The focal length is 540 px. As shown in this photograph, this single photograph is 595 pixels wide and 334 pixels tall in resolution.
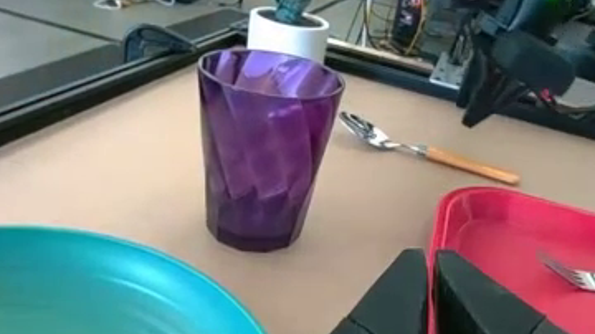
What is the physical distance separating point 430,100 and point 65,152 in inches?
17.50

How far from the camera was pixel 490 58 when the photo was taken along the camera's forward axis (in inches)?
18.40

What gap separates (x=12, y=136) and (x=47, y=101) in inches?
2.04

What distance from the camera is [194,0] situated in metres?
5.019

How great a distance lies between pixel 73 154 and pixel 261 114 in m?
0.205

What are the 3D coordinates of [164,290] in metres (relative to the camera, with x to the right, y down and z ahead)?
(-0.069, 0.066, 0.297)

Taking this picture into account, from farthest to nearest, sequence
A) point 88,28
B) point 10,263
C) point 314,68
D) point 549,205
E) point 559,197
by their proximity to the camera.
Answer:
point 88,28, point 559,197, point 549,205, point 314,68, point 10,263

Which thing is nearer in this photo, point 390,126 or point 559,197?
point 559,197

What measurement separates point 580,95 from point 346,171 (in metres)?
0.531

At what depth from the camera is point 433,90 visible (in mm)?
726

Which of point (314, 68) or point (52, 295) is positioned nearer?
point (52, 295)

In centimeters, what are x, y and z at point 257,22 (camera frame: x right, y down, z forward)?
(-4.5, -17.3, 66.1)

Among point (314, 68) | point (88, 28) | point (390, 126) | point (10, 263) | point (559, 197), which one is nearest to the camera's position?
point (10, 263)

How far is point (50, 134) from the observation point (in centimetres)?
48.3

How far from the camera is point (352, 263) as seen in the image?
0.379 meters

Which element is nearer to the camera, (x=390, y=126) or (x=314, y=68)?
(x=314, y=68)

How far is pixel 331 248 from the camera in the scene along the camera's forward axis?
0.392 meters

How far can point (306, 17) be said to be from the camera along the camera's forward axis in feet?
2.219

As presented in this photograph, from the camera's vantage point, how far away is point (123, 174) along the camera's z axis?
0.444m

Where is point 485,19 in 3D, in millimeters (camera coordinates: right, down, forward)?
(171, -135, 469)

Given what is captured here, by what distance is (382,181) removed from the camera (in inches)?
19.38

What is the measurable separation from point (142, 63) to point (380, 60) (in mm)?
337

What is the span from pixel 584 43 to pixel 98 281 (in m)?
0.935
